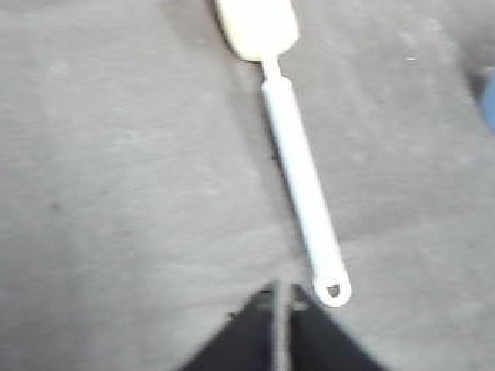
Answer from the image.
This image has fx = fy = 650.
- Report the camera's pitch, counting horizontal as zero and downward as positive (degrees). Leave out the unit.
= 56
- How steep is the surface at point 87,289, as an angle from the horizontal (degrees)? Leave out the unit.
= 0
